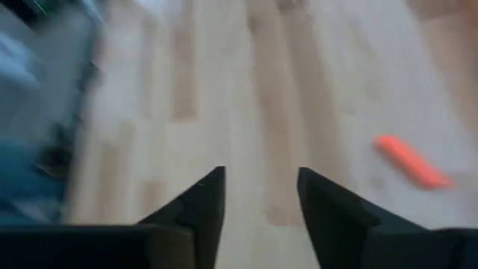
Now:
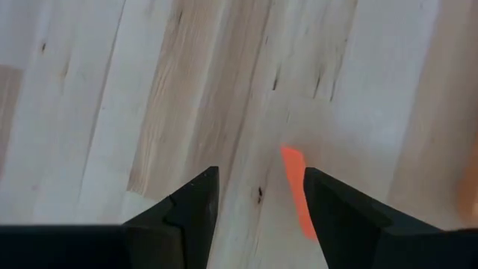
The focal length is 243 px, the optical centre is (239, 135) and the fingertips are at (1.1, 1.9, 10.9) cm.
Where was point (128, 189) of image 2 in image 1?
[269, 222]
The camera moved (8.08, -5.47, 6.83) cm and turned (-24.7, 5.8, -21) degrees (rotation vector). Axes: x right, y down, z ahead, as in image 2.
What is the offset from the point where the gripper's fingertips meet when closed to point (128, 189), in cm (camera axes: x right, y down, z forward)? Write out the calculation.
Same point in image 1: (269, 222)
Lens distortion: small
Corrected for the turn = (269, 222) rotated by (24.7, -5.8, 21) degrees = (231, 116)
Disparity in x = 231 - 128 = 103 px
Pixels from centre = 231 - 239 = -8 px
Depth = (focal length · move right - pixels from centre · move ahead) / disparity = (243 · 8.08 - (-8) · 6.83) / 103 = (1963.44 - (-54.64)) / 103 = 2018.08 / 103 = 19.6 cm
Right of the camera = (x - centre x) · depth / focal length = (128 - 239) · 19.6 / 243 = -9.0 cm
Down from the camera = (y - centre y) · depth / focal length = (189 - 135) · 19.6 / 243 = 4.4 cm
Offset = (right, down, depth) - fingertips = (-9.0, 4.4, 19.6) - (1.1, 1.9, 10.9) = (-10.1, 2.5, 8.7) cm
Would the fingertips close on that exact spot? no
